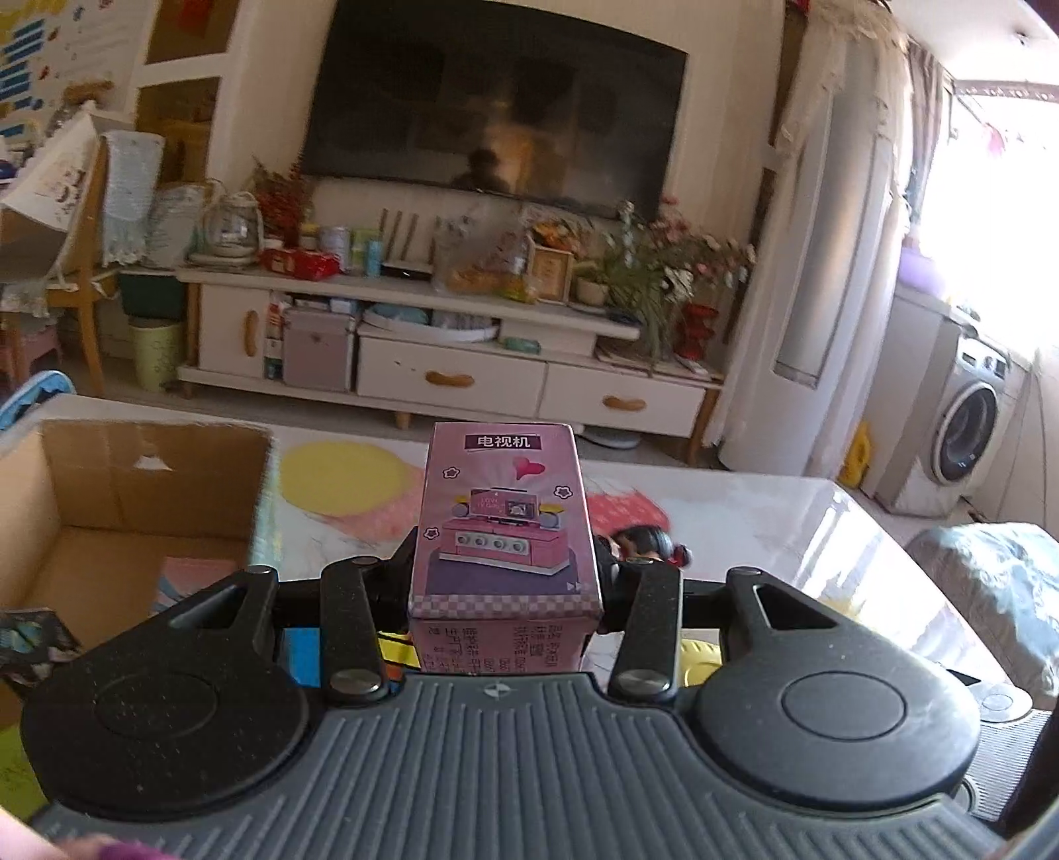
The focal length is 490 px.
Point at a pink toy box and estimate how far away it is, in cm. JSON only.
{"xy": [505, 586], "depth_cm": 10.0}
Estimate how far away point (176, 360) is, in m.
1.307
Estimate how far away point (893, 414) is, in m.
1.534
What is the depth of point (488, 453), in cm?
12.9
